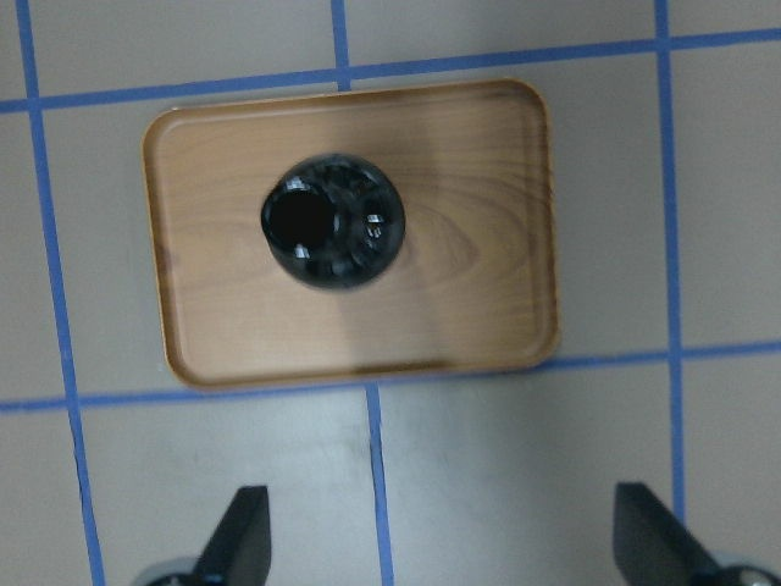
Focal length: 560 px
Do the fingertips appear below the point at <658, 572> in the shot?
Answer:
no
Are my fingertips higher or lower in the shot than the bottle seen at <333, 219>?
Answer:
lower
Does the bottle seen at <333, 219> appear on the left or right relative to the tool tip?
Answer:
left
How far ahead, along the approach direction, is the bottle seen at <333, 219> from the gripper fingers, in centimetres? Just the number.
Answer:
13.2
